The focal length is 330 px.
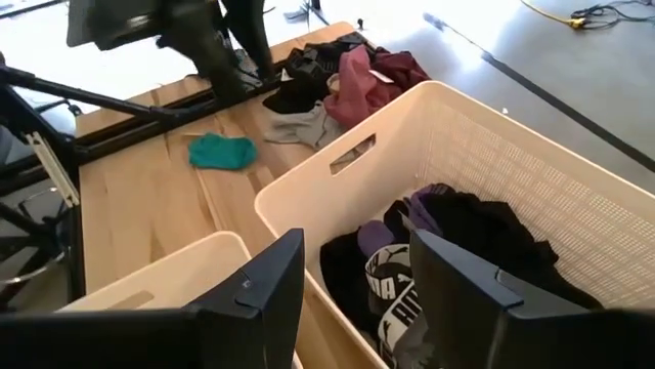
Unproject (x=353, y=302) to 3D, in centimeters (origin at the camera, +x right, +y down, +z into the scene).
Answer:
(2.6, 15.5, 43.4)

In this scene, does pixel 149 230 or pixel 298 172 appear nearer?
pixel 298 172

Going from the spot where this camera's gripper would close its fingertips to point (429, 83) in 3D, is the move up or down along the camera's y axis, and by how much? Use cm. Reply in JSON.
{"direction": "up", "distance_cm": 14.9}

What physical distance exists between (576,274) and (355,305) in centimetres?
28.0

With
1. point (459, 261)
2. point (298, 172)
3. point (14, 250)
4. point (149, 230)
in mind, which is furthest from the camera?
point (14, 250)

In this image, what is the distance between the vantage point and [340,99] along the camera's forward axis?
0.624 m

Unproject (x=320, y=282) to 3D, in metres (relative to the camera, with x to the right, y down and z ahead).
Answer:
(-0.020, 0.151, 0.512)

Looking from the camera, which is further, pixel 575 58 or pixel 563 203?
pixel 575 58

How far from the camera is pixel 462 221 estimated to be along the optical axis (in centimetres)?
46.1

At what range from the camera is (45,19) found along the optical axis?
2.782 meters

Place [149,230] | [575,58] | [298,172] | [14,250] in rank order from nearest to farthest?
[298,172] → [149,230] → [14,250] → [575,58]

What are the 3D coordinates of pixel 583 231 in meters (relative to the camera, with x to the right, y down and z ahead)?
(0.284, 0.053, 0.373)

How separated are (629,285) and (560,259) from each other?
0.070 metres

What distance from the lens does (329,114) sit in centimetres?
63.7

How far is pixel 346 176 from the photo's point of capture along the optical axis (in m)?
0.438

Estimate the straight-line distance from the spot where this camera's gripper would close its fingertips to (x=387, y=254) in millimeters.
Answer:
299

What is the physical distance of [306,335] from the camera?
476 millimetres

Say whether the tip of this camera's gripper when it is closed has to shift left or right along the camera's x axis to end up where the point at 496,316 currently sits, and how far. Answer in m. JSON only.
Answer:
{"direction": "right", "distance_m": 0.020}

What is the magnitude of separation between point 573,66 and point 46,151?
8.545 ft

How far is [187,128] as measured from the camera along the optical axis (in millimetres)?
761

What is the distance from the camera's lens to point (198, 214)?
615mm

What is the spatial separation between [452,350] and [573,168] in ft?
1.155

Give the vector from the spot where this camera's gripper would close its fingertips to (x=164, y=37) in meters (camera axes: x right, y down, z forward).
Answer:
(-0.142, -0.132, 0.145)

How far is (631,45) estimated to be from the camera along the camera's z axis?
2126 millimetres

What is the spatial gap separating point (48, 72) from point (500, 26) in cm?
326.9

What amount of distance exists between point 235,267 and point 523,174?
13.83 inches

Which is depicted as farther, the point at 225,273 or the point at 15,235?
the point at 15,235
